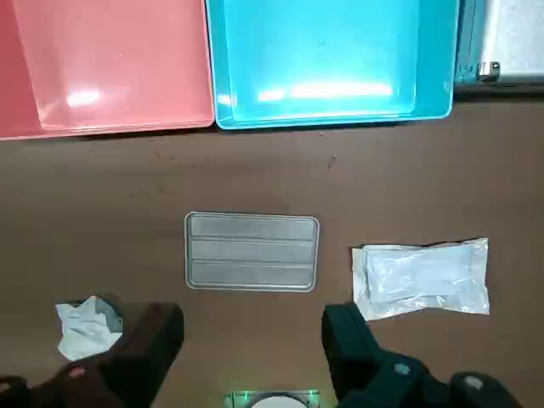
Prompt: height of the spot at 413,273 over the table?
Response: It's 2.4 cm up.

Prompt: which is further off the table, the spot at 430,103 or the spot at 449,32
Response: It's the spot at 449,32.

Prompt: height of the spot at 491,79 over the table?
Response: It's 14.9 cm up.

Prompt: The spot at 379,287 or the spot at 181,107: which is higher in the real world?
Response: It's the spot at 379,287.

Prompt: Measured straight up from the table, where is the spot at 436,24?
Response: It's 5.7 cm up.

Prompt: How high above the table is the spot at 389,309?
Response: It's 2.5 cm up.

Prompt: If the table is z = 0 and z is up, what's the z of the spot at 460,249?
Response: It's 2.0 cm up.

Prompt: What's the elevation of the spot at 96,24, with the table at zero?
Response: It's 0.0 cm up.

